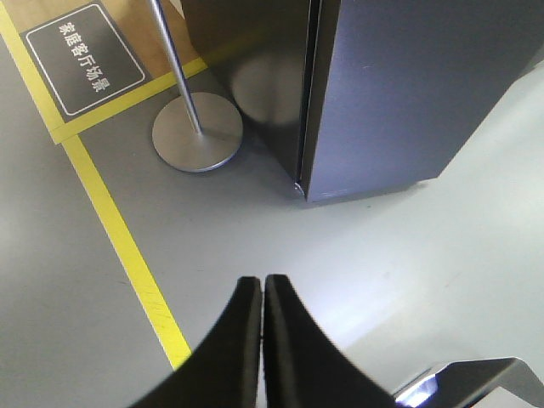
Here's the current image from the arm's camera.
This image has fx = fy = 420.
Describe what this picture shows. A tilted view down onto a grey floor with yellow lines, a round metal stand base, a large dark upright object and part of a black device at the bottom edge.
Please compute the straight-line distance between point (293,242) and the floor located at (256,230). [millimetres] 103
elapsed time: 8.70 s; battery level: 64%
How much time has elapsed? 8.70 s
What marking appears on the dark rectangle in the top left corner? It has a thin white border with white Chinese characters inside.
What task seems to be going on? No clear task; nothing is being handled
